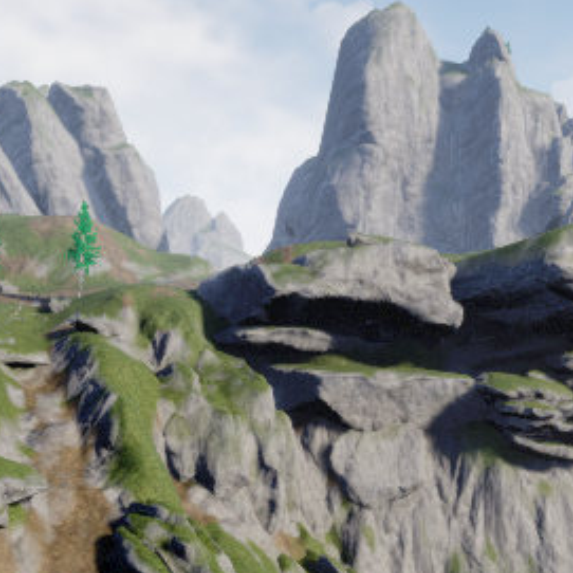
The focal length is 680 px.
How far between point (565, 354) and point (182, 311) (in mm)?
38227

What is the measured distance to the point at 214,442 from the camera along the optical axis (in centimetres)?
5550

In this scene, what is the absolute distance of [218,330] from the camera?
7180 centimetres

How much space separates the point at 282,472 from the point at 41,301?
33.7 m

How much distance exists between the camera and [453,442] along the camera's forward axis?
68.7 metres

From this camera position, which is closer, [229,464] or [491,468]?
[229,464]

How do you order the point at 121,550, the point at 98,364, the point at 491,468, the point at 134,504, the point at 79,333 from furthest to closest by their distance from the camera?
1. the point at 491,468
2. the point at 79,333
3. the point at 98,364
4. the point at 134,504
5. the point at 121,550

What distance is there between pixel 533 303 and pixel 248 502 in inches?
1408

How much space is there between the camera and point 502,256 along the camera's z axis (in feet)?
246

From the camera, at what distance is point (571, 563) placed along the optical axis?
64.5 meters

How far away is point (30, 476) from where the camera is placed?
1375 inches

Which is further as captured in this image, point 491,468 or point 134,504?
point 491,468

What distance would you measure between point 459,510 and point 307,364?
2033 centimetres

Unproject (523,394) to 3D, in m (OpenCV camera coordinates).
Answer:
(22.16, 10.77, 67.54)

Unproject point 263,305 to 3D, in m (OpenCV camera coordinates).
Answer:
(-2.56, 2.22, 67.89)

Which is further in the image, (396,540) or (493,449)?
(493,449)

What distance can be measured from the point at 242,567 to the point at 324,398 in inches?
902

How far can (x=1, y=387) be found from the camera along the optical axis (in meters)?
47.1

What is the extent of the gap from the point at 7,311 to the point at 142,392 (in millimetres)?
21379

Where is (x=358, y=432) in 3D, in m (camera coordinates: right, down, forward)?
(6.86, 14.65, 66.88)

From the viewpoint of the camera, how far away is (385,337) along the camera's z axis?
7310cm

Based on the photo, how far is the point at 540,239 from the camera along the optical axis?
7395 centimetres

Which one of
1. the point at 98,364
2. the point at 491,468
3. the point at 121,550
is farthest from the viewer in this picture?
the point at 491,468
